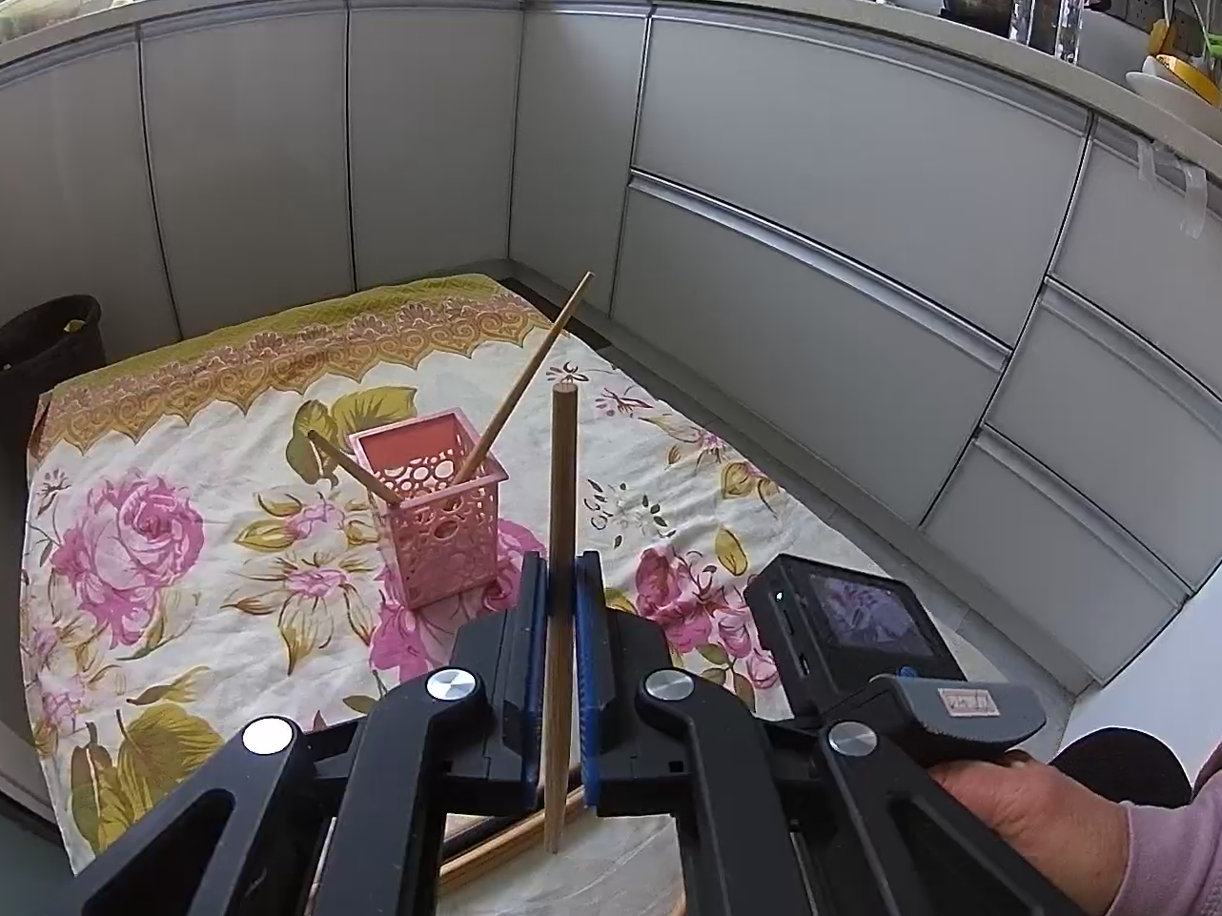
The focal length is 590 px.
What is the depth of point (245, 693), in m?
0.301
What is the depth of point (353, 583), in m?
0.385
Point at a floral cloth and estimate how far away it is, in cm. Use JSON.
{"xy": [202, 580], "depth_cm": 36.0}
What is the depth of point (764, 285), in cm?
88.3
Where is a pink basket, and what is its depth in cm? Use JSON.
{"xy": [440, 528], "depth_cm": 34.9}
